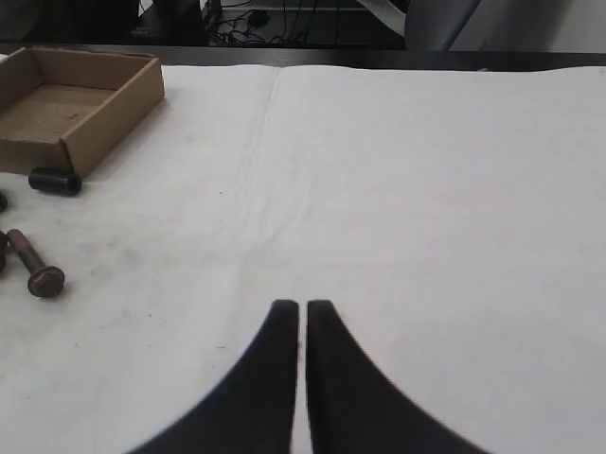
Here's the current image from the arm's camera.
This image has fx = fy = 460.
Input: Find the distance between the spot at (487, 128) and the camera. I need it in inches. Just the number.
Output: 17
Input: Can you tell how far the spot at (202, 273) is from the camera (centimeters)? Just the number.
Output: 30
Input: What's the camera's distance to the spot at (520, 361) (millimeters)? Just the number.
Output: 251
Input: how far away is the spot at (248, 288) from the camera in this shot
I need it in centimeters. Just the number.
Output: 29
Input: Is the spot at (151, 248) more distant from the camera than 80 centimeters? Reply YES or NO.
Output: NO
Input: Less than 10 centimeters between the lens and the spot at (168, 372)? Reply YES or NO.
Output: NO
